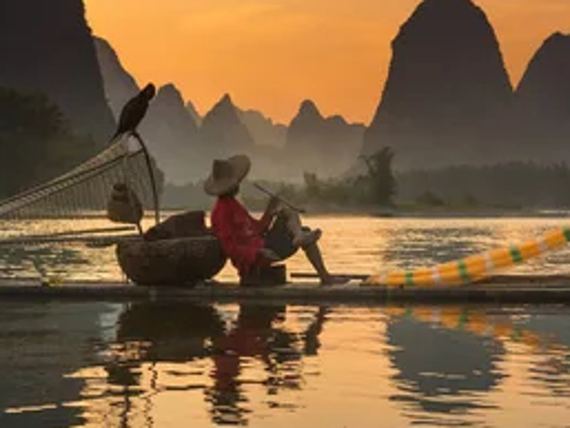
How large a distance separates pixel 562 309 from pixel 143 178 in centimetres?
677

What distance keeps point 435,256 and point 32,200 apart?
2028 centimetres

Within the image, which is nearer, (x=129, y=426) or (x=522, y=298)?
(x=129, y=426)

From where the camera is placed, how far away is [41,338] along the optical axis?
16115 millimetres

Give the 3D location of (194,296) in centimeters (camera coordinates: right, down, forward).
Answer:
(-127, 114, 1929)

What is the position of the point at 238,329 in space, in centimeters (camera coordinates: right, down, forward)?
(-59, 145, 1745)

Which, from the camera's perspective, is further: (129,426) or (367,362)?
(367,362)

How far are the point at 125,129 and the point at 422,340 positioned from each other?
20.5 ft

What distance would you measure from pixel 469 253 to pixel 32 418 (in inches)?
1259

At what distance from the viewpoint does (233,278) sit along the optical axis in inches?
1247

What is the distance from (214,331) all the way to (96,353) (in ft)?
9.34

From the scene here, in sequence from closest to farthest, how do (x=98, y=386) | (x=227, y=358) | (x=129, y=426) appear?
(x=129, y=426), (x=98, y=386), (x=227, y=358)

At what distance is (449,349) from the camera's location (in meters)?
15.4

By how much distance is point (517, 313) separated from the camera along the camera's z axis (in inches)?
779

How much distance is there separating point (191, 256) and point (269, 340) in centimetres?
349

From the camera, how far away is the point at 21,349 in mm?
14849

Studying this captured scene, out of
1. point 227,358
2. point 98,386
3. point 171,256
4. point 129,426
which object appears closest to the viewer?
point 129,426

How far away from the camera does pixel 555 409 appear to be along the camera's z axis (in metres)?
11.1

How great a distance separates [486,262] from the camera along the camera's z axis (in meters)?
20.9

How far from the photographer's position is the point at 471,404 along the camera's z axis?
37.2 ft

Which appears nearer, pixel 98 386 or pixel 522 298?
pixel 98 386

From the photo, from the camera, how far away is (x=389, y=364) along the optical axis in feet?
45.8

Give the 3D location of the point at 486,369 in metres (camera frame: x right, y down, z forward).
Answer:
(1.97, 1.51, 13.59)
